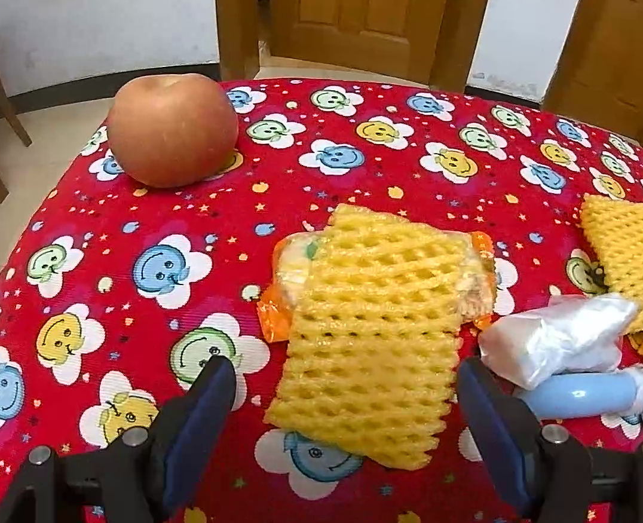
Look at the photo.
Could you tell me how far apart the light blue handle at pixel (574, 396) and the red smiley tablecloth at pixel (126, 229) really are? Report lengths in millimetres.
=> roughly 220 millimeters
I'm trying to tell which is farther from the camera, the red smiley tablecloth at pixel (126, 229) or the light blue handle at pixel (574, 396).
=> the red smiley tablecloth
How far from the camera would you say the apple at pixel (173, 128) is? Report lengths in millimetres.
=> roughly 168 millimeters
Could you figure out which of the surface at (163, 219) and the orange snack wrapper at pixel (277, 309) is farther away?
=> the surface at (163, 219)
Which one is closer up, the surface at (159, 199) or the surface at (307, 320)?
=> the surface at (307, 320)
